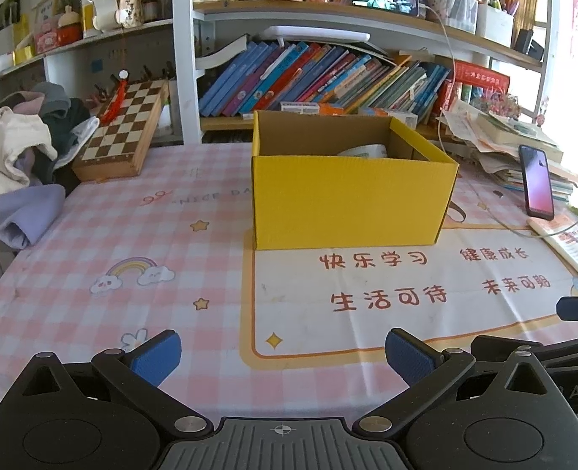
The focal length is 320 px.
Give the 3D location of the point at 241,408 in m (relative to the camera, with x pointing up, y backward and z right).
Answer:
(-0.130, -0.211, -0.036)

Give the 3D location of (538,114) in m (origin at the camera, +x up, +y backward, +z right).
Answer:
(0.351, -0.631, 0.696)

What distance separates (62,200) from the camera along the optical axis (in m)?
0.42

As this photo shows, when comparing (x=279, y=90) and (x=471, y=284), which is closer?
(x=471, y=284)

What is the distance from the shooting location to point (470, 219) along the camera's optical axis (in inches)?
17.70

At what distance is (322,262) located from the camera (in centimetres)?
35.2

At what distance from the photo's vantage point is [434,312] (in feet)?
0.96

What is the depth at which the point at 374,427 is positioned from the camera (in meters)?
0.06

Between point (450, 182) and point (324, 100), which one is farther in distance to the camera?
point (324, 100)

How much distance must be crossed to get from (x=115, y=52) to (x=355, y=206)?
3.019ft

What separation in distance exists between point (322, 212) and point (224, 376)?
197 millimetres

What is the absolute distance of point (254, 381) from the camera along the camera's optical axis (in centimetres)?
23.0

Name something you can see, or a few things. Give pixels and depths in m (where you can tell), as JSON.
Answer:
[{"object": "yellow cardboard box", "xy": [351, 201], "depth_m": 0.336}, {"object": "white tape roll", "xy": [366, 151]}, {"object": "wooden chessboard", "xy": [123, 133], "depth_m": 0.539}]

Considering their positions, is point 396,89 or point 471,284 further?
point 396,89

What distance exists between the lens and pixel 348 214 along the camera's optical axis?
34.5 cm

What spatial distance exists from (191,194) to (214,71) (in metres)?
0.39

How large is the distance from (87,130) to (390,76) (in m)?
0.70

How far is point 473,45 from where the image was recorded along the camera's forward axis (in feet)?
2.09
